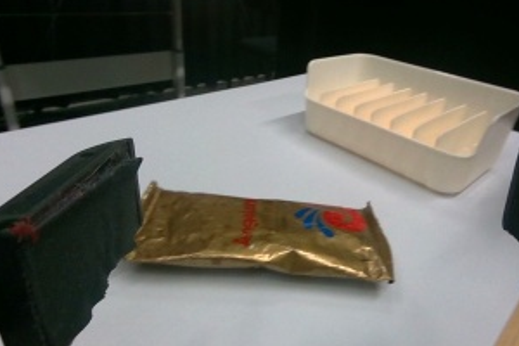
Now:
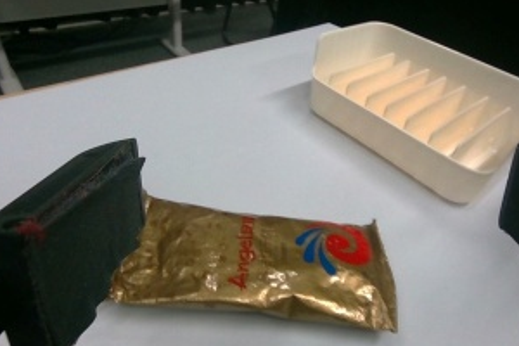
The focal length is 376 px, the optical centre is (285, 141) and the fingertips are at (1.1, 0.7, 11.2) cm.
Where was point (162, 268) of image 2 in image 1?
[172, 237]
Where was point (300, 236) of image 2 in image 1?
[299, 211]
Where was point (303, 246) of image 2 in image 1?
[302, 217]
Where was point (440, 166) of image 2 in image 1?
[426, 158]
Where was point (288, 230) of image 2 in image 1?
[287, 208]
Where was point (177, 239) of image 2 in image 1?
[185, 215]
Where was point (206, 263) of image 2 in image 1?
[212, 230]
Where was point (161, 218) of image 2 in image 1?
[171, 202]
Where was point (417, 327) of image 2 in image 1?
[415, 285]
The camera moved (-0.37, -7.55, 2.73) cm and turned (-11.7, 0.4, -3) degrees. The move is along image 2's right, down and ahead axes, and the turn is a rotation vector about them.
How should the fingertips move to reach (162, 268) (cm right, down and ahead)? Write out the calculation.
Same point in image 1: (172, 237)
Lens distortion: small
Without the rotation = (172, 237) rotated by (11.7, -0.4, 3) degrees = (170, 152)
Shift in y = 152 - 268 = -116 px
Pixels from centre = 152 - 141 = 11 px
Depth = (focal length · move down - pixels from centre · move ahead) / shift = (376 · (-7.55) - 11 · 2.73) / (-116) = (-2838.8 - 30.03) / (-116) = -2868.83 / (-116) = 24.7 cm
Right of the camera = (x - centre x) · depth / focal length = (162 - 285) · 24.7 / 376 = -8.1 cm
Down from the camera = (y - centre y) · depth / focal length = (268 - 141) · 24.7 / 376 = 8.3 cm
From the fingertips = (right, down, depth) - fingertips = (-8.1, 8.3, 24.7) - (1.1, 0.7, 11.2) = (-9.2, 7.6, 13.5) cm
Is that point where the fingertips would close? no
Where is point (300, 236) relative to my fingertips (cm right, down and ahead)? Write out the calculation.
Same point in image 1: (299, 211)
Lens distortion: small
Without the rotation = (299, 211) rotated by (11.7, -0.4, 3) degrees = (295, 134)
Shift in y = 134 - 236 = -102 px
Pixels from centre = 134 - 141 = -7 px
Depth = (focal length · move down - pixels from centre · move ahead) / shift = (376 · (-7.55) - (-7) · 2.73) / (-102) = (-2838.8 - (-19.11)) / (-102) = -2819.69 / (-102) = 27.6 cm
Right of the camera = (x - centre x) · depth / focal length = (300 - 285) · 27.6 / 376 = 1.1 cm
Down from the camera = (y - centre y) · depth / focal length = (236 - 141) · 27.6 / 376 = 7.0 cm
From the fingertips = (right, down, depth) - fingertips = (1.1, 7.0, 27.6) - (1.1, 0.7, 11.2) = (0.0, 6.3, 16.4) cm
Is that point where the fingertips would close? no
